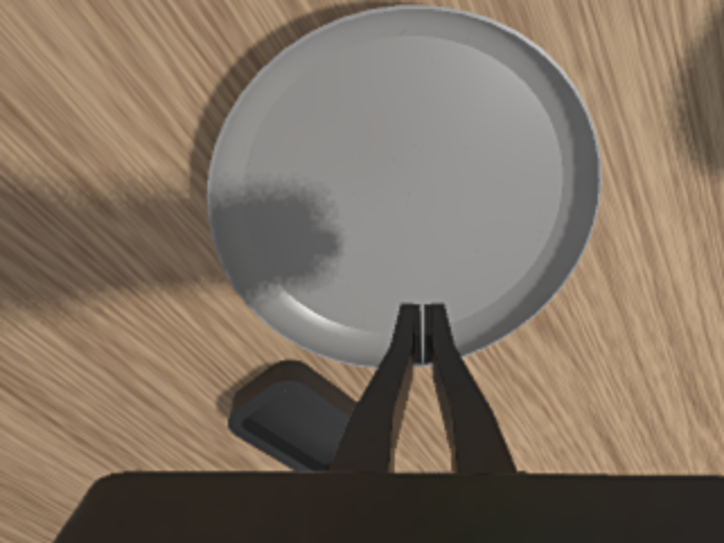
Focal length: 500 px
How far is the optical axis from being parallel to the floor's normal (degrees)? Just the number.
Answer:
32
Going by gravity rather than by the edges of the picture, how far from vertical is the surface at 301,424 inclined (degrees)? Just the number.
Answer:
90
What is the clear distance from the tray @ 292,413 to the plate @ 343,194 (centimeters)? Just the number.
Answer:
2.0
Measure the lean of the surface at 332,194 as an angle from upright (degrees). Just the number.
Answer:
90
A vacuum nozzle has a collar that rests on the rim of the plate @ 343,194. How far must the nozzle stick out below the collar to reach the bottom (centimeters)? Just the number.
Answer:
1.3
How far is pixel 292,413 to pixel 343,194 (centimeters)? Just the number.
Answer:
11.9
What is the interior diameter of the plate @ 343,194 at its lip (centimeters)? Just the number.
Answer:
14.5
